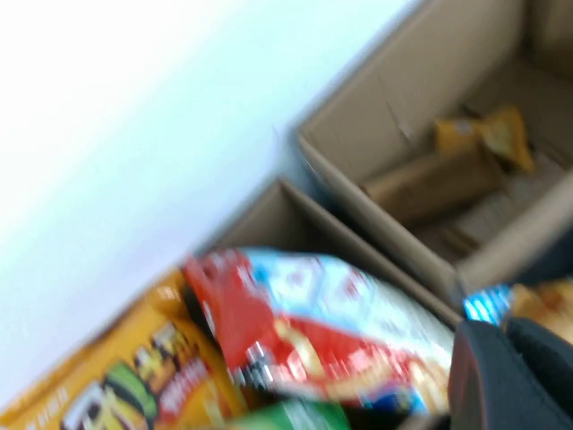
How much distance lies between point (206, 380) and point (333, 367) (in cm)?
10.3

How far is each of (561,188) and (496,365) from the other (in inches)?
13.66

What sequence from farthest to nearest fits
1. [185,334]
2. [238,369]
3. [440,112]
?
[440,112], [185,334], [238,369]

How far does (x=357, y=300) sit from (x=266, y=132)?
0.611 ft

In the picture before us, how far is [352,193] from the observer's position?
1.476 ft

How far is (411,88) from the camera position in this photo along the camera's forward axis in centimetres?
52.9

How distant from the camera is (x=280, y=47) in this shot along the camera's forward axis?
0.419 meters

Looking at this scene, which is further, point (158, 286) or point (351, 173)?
point (351, 173)

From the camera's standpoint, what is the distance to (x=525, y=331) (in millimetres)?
104

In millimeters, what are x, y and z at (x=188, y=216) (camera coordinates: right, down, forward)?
(-81, -5, 463)

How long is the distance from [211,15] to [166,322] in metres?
0.229

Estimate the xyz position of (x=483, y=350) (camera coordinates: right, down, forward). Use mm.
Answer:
(35, 23, 95)

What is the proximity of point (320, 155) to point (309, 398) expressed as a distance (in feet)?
0.687

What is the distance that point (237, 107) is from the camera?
430mm

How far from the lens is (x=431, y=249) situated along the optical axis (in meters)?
0.548

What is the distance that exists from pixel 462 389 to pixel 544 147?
1.691 feet

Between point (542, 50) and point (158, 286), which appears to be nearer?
point (158, 286)

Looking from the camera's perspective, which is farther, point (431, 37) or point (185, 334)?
point (431, 37)

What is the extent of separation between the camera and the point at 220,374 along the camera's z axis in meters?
0.404

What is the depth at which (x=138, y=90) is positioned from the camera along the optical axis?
13.98 inches

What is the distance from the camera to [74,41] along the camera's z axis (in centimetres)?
30.5

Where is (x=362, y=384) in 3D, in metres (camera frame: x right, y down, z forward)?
(0.051, 0.106, 0.352)

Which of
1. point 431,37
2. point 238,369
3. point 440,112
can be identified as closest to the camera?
point 238,369
